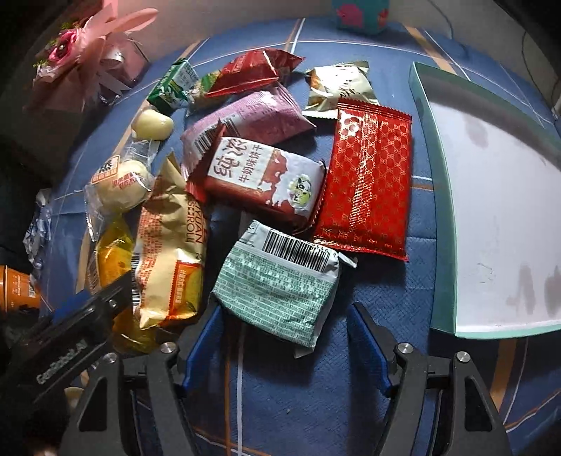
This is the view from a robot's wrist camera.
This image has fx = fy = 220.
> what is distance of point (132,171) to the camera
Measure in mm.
Measured from the camera, point (132,171) is 141 mm away.
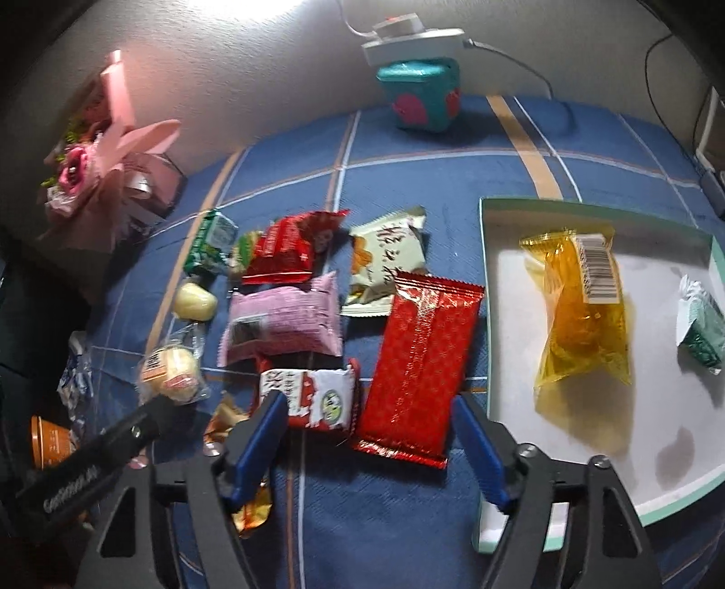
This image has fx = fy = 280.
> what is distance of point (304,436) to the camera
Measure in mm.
Measured from the camera, point (304,436) is 183 mm away.
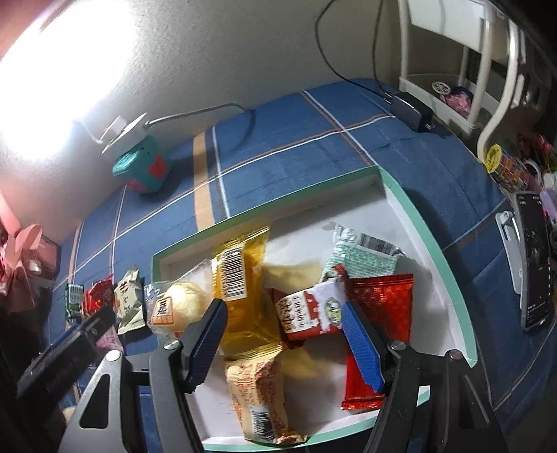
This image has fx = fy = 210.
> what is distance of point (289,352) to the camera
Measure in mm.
Measured from the camera, point (289,352) is 183 mm away.
